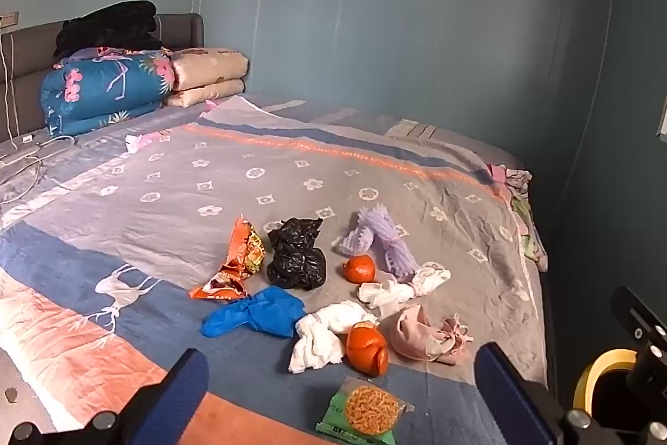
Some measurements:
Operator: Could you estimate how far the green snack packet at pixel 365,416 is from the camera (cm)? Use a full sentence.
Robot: Relative to the camera, the green snack packet at pixel 365,416 sits at a depth of 26.9 centimeters.
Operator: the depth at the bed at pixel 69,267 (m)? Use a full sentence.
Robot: The camera is separated from the bed at pixel 69,267 by 0.408 meters.
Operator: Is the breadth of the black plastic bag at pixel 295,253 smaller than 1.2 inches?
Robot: No.
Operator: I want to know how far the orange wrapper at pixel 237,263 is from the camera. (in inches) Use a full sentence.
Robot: The distance between the lens and the orange wrapper at pixel 237,263 is 16.9 inches.
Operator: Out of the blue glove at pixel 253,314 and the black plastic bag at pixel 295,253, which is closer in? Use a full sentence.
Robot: Comparing the blue glove at pixel 253,314 with the black plastic bag at pixel 295,253, the nearer to the camera is the blue glove.
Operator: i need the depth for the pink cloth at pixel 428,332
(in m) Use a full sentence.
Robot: The pink cloth at pixel 428,332 is at a depth of 0.370 meters.
